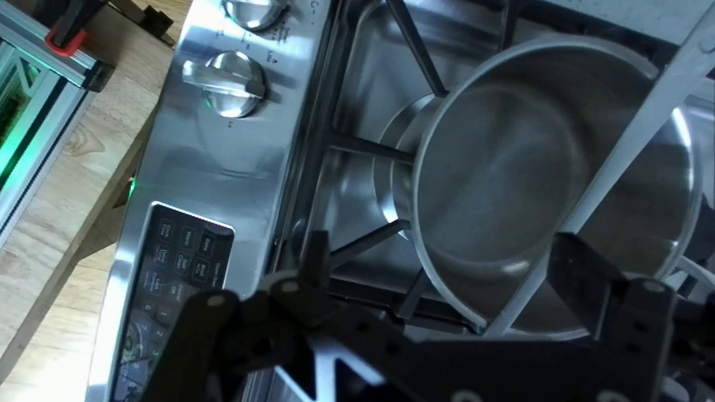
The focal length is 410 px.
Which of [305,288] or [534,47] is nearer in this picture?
[305,288]

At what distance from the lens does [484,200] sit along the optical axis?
13.10 inches

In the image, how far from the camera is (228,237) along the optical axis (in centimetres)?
34.9

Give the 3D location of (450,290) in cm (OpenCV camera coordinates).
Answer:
(5.2, 5.1, 23.7)

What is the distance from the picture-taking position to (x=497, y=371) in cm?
8.6

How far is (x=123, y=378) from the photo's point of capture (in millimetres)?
383

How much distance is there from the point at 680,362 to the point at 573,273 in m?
0.038

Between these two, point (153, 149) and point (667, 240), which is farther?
point (153, 149)

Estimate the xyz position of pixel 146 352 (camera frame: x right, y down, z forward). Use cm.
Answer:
(-19.7, 13.8, 37.6)

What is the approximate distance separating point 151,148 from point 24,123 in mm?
263

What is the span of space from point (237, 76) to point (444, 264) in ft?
0.697

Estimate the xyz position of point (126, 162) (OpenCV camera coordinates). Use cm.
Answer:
(-31.4, -5.3, 54.8)

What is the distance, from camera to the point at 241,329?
4.26 inches

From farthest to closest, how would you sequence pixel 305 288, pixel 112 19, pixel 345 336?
pixel 112 19, pixel 305 288, pixel 345 336

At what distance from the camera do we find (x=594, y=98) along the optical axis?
0.282 m

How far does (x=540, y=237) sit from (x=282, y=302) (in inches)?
11.04

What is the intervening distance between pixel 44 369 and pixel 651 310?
1.757 m

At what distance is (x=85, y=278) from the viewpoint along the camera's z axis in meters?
1.312

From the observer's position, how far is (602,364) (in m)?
0.077

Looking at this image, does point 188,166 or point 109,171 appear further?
point 109,171

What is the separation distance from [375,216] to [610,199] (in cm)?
20.1

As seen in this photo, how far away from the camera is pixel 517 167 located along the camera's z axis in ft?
1.083

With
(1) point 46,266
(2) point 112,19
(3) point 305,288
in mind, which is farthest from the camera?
(1) point 46,266
